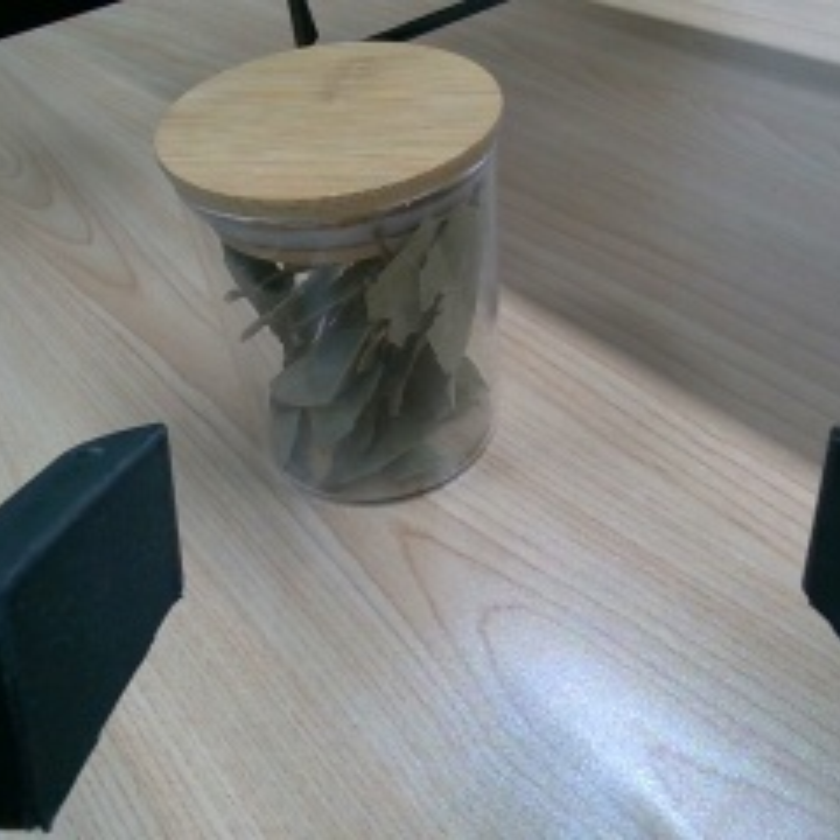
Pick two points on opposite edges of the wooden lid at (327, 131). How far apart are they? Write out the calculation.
Physical size ~ 6.4 cm
Endpoints: (159, 131), (491, 131)
Apparent size = 491 - 159 = 332 px
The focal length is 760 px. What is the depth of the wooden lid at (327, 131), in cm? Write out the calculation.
Depth = focal length * physical size / apparent size = 760 * 6.4 / 332 = 14.7 cm
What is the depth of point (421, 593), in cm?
16.7
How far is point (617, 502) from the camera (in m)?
0.180
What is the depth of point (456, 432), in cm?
17.9
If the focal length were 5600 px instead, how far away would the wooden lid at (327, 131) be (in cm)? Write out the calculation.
Depth = focal length * physical size / apparent size = 5600 * 6.4 / 332 = 108.0 cm
